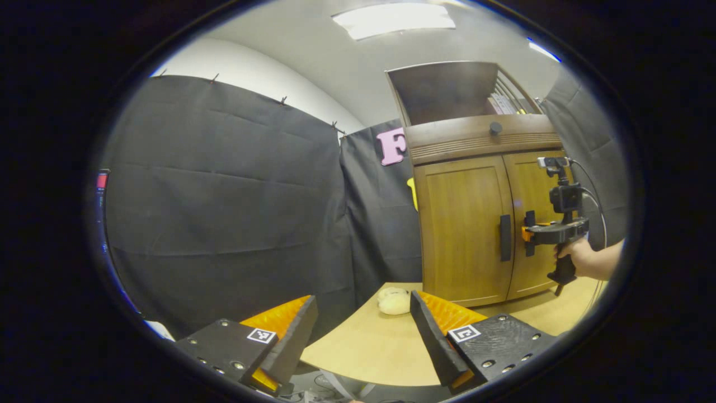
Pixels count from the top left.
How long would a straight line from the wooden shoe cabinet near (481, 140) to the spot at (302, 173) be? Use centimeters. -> 103.5 cm
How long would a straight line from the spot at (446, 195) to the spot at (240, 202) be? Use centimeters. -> 88.4 cm
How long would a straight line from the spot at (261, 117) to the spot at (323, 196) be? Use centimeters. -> 76.6 cm
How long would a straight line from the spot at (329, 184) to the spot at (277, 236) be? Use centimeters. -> 60.3 cm
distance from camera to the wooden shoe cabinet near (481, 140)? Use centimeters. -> 37.3 cm
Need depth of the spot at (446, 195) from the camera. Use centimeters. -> 40.8 cm
